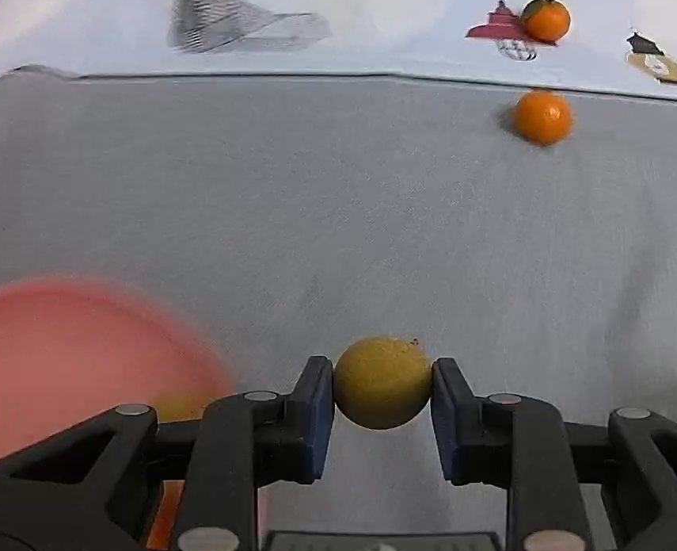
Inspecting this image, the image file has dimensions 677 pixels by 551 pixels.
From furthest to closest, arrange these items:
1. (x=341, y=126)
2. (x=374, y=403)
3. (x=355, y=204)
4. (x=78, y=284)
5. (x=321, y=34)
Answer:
1. (x=321, y=34)
2. (x=341, y=126)
3. (x=355, y=204)
4. (x=78, y=284)
5. (x=374, y=403)

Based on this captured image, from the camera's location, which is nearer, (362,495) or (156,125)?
(362,495)

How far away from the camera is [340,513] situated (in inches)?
9.71

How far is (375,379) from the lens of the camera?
0.135 metres

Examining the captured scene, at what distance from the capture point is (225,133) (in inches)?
14.46

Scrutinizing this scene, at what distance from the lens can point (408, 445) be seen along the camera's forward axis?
264mm

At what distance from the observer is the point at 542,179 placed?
36.2 centimetres

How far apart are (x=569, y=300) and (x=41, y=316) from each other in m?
0.281

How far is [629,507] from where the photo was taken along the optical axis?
0.257 ft

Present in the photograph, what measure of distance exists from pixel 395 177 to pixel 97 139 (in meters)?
0.195

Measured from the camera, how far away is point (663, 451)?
86mm

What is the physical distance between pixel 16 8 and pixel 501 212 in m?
0.431

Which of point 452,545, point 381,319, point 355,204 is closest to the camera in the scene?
point 452,545

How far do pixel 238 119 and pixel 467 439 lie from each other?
31.7 cm

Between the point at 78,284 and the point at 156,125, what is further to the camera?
the point at 156,125

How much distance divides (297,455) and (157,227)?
0.248 m

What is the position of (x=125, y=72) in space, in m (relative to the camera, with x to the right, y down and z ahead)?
(-0.158, -0.144, 0.392)

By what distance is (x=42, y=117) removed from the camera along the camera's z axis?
35.9cm

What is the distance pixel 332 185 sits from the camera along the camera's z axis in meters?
0.350

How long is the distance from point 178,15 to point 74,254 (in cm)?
22.2

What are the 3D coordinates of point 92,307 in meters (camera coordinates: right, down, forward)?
(-0.120, 0.017, 0.270)

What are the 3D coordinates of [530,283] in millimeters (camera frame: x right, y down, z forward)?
(107, 5, 318)

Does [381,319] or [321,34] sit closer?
[381,319]
